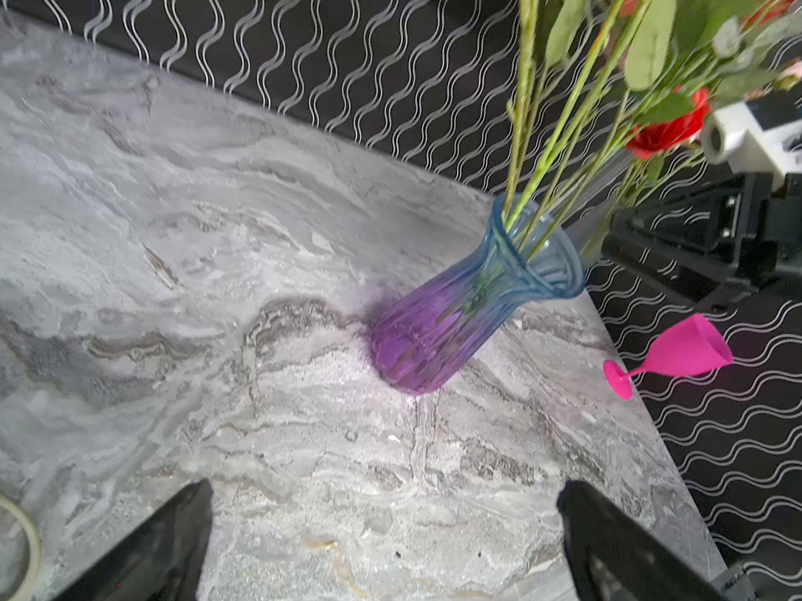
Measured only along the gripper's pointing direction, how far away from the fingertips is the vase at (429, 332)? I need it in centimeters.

25.6

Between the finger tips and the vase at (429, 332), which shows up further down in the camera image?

the finger tips

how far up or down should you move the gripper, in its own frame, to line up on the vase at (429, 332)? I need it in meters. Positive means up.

-0.100

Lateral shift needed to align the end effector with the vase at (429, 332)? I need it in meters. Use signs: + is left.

-0.043

